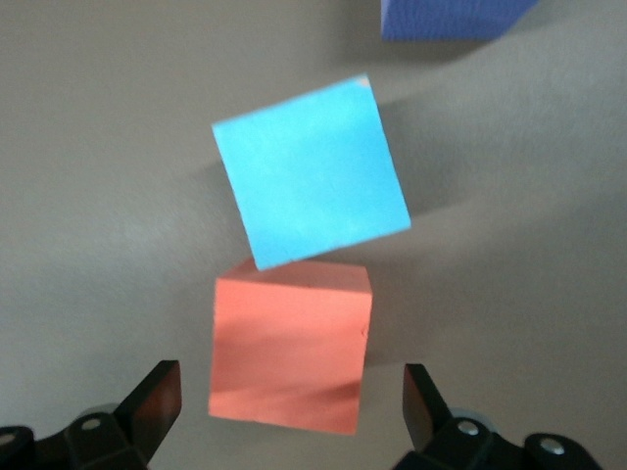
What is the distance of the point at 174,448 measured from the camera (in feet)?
0.744

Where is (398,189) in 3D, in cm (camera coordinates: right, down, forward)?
(3.0, -1.8, 14.1)

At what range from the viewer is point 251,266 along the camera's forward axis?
6.99 inches

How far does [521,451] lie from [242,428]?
0.541 ft

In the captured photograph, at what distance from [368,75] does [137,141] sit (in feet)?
0.422

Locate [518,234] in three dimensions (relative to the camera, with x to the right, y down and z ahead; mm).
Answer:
(105, -2, 197)

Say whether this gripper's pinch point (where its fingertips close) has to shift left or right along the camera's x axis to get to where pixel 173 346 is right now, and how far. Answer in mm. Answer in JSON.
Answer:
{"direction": "left", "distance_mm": 72}

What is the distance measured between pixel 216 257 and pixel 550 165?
0.597ft

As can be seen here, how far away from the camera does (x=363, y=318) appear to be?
5.72 inches

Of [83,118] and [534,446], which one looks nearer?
[534,446]

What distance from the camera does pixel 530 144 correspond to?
0.191 meters

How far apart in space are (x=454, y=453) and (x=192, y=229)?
166mm

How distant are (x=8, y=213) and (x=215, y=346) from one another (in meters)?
0.163

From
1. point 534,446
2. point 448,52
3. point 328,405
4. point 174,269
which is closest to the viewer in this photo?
point 534,446

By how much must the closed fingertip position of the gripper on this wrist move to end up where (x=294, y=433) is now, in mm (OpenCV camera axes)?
(-3, 51, 56)

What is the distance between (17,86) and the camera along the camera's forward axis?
20.8cm

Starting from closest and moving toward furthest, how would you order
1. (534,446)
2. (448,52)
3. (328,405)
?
(534,446), (328,405), (448,52)

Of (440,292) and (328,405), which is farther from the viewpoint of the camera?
(440,292)

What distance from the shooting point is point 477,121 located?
192 mm

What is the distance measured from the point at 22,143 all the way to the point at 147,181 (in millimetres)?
75

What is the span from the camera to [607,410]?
0.204 metres

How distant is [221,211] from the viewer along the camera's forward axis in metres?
0.207

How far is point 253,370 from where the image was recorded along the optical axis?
0.495 ft

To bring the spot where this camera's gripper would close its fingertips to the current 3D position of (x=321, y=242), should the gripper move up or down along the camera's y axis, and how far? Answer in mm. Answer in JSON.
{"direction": "up", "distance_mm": 61}

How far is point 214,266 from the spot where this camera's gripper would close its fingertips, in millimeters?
81

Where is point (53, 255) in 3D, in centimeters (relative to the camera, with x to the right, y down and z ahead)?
(-15.2, 0.9, 21.8)
